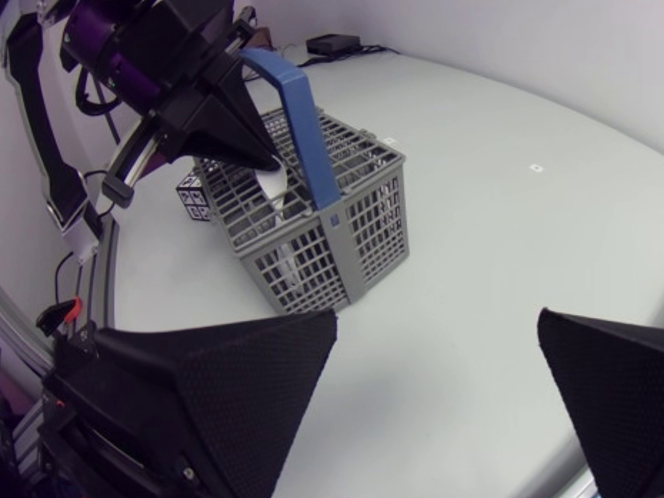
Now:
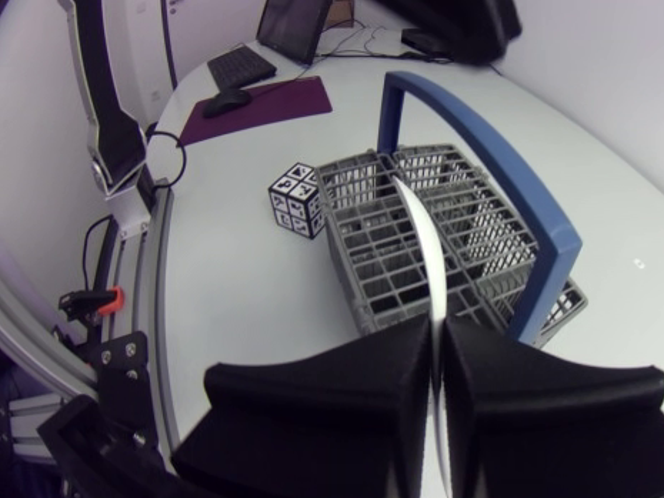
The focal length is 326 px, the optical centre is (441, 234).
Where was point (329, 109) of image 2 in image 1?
hidden
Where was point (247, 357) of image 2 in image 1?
[168, 323]
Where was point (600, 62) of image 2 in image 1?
[477, 8]
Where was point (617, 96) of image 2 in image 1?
[500, 33]
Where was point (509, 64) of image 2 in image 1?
[408, 44]
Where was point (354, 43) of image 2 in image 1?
hidden
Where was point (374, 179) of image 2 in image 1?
hidden
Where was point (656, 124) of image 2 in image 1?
[542, 45]
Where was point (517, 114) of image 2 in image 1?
[410, 80]
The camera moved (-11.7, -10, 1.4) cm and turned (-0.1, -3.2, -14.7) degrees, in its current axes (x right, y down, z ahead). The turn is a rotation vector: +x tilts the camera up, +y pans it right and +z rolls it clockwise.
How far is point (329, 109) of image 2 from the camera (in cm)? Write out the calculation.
Same point in image 1: hidden, so can't triangulate
Depth ≈ 62.0 cm
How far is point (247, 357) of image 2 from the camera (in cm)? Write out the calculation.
Same point in image 1: (168, 323)
Lens distortion: too large to triangulate
Depth ≈ 26.2 cm
